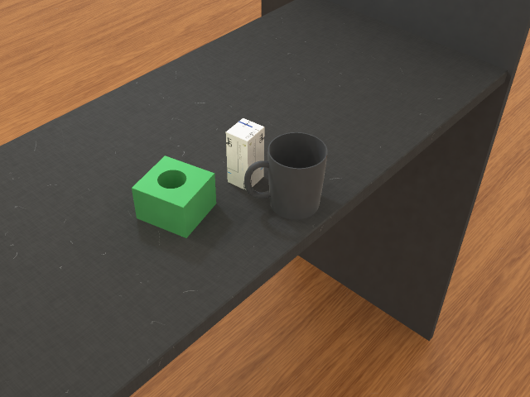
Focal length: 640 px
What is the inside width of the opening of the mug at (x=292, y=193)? about 8 cm
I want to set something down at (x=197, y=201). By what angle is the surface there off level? about 90 deg
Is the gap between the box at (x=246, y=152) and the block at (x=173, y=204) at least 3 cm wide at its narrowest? yes
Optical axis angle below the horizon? about 42 deg
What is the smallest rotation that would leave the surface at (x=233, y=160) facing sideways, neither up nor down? about 0 deg
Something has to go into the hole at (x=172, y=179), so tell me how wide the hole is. about 4 cm
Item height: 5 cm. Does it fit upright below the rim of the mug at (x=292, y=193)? yes
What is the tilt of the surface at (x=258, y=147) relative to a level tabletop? about 90 deg
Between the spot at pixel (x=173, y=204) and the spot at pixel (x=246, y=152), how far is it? about 14 cm
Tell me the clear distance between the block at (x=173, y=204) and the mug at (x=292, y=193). about 5 cm
